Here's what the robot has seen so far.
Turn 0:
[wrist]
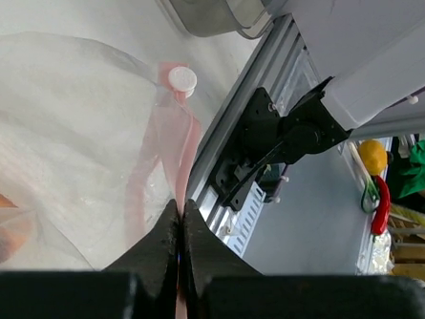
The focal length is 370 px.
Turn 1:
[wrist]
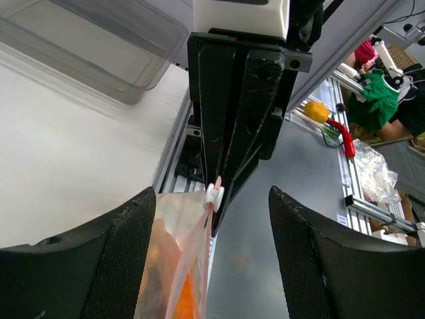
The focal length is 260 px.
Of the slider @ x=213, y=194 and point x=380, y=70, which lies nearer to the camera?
The slider @ x=213, y=194

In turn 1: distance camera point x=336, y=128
90.4 centimetres

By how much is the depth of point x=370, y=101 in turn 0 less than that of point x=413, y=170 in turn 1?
266.9 centimetres

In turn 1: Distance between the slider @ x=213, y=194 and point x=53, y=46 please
50.4 centimetres

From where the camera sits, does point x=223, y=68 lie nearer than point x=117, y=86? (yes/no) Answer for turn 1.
Yes

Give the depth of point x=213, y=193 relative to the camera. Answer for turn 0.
48.4 centimetres

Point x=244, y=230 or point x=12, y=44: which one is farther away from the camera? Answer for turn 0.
Point x=244, y=230

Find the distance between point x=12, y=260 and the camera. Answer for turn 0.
29.0 centimetres

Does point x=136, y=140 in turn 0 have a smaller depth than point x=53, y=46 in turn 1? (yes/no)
Yes

